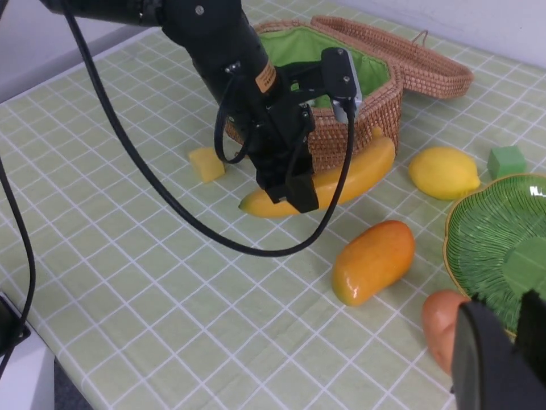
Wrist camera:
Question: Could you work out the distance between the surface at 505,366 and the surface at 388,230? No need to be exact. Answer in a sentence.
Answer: The 3D distance between the surface at 505,366 and the surface at 388,230 comes to 493 millimeters.

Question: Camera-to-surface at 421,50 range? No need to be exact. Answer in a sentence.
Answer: The surface at 421,50 is at a depth of 870 millimeters.

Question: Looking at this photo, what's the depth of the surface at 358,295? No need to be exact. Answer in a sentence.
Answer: Along the camera's viewing axis, the surface at 358,295 is 541 millimeters out.

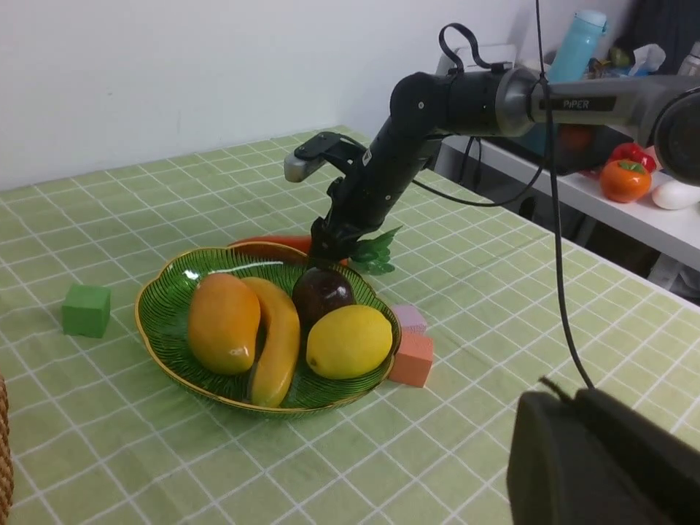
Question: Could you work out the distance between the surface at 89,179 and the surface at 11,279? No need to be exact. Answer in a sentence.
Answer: The 3D distance between the surface at 89,179 and the surface at 11,279 comes to 230 millimeters.

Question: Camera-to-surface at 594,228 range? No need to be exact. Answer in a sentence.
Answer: The surface at 594,228 is at a depth of 1225 millimeters.

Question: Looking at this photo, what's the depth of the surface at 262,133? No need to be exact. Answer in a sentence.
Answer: Along the camera's viewing axis, the surface at 262,133 is 1024 millimeters out.

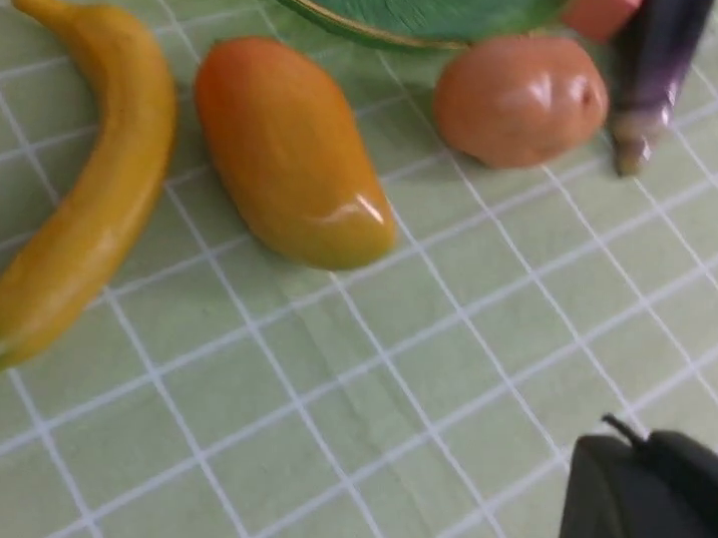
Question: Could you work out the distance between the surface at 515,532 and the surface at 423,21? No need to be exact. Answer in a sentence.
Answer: The 3D distance between the surface at 515,532 and the surface at 423,21 comes to 277 millimeters.

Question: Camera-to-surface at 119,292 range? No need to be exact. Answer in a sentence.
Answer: The surface at 119,292 is at a depth of 375 millimeters.

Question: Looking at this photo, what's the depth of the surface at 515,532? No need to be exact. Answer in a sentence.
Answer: Along the camera's viewing axis, the surface at 515,532 is 404 millimeters out.

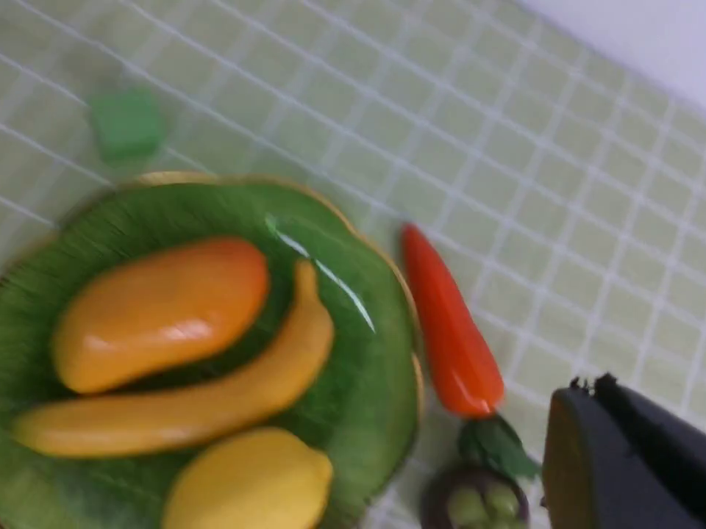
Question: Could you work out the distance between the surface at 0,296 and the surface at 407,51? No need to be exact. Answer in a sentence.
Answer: The 3D distance between the surface at 0,296 and the surface at 407,51 comes to 317 millimeters.

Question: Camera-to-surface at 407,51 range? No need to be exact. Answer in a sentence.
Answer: The surface at 407,51 is at a depth of 488 millimeters.

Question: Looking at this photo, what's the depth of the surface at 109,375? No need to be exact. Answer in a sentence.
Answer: Along the camera's viewing axis, the surface at 109,375 is 325 millimeters out.

